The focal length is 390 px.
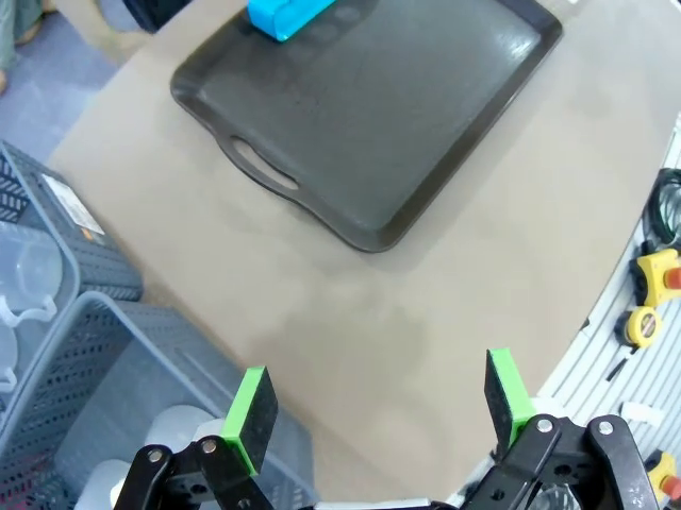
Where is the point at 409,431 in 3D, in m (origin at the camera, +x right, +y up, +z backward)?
(0.065, -0.167, -0.350)

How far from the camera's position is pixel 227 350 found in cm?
35.3

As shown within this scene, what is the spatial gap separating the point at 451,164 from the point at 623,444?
1.004ft

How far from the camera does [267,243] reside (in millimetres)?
361

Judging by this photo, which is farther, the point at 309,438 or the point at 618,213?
the point at 618,213

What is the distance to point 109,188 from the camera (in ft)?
1.187

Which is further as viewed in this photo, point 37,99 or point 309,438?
point 37,99

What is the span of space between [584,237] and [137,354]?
488mm

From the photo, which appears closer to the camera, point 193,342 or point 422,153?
point 193,342

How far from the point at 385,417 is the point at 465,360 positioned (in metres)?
0.095

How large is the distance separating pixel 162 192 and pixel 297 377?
0.230 meters

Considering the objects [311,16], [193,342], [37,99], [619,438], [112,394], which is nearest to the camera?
[619,438]

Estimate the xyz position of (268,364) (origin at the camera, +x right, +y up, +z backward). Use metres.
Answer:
(-0.071, -0.098, -0.353)

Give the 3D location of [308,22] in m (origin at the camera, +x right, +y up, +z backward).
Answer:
(-0.039, 0.267, -0.375)

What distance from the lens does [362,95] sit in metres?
0.369

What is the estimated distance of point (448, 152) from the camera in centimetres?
36.2

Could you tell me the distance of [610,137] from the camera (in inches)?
14.92

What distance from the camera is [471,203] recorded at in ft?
1.207

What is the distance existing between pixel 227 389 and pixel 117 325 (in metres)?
0.118

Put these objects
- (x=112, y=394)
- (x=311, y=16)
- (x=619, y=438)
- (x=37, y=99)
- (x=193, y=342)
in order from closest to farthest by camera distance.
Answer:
(x=619, y=438)
(x=193, y=342)
(x=112, y=394)
(x=311, y=16)
(x=37, y=99)

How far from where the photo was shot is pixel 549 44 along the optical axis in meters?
0.357

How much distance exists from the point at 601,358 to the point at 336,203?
475 millimetres

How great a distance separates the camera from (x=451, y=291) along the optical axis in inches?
14.22
